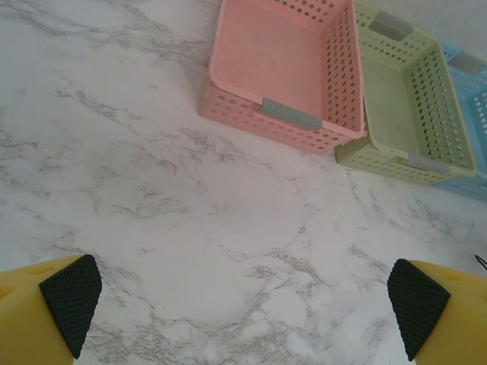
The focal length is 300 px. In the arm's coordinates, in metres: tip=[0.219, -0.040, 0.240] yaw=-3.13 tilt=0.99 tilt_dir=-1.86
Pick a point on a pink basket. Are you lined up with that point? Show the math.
Pink basket: at (283, 83)
Where the gripper would land if lowered vertically: (151, 298)
Offset right in the picture: about 0.160 m
Offset up in the picture: about 0.322 m
Picture right, in the arm's axes = (cos(yaw), sin(yaw)) = (cos(-3.13), sin(-3.13)) = (-1.000, -0.012)
Picture up, in the arm's axes = (-sin(yaw), cos(yaw)) = (0.012, -1.000)
Move = offset right * picture right + offset up * picture up = 0.160 * (-1.000, -0.012) + 0.322 * (0.012, -1.000) = (-0.156, -0.324) m
New position = tip + move = (0.219, -0.040) + (-0.156, -0.324) = (0.063, -0.364) m
Distance to move = sqrt((-0.156)^2 + (-0.324)^2) = 0.360 m
Lined up (within 0.02 m)? 0.360 >= 0.02, so no
